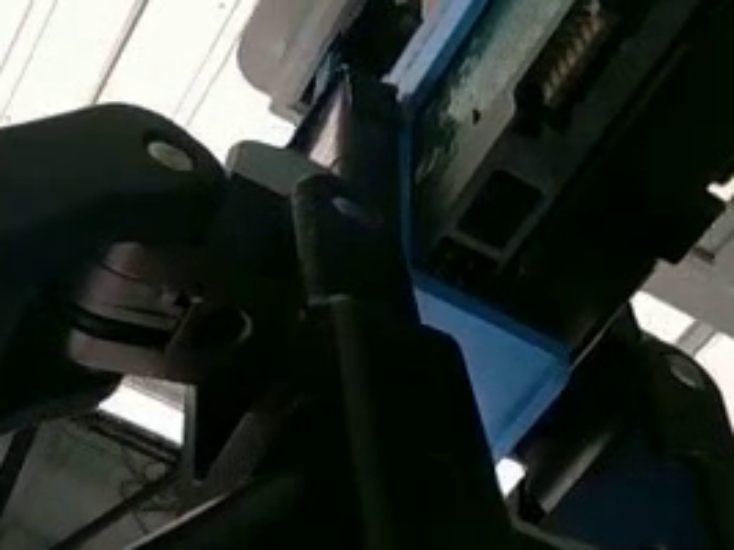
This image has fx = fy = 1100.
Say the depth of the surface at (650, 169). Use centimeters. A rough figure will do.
Close to 12 centimetres.
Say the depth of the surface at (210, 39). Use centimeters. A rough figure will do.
Close to 27 centimetres.
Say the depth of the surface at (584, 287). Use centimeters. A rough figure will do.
Close to 13 centimetres.
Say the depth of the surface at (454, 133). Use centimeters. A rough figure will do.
Close to 14 centimetres.
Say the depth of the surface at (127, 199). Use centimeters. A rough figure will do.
Close to 10 centimetres.
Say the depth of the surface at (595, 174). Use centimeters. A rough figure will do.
Close to 12 centimetres.
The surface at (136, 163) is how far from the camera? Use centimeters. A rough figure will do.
About 11 centimetres.
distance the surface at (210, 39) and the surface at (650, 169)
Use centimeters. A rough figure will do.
Straight line: 18 centimetres.
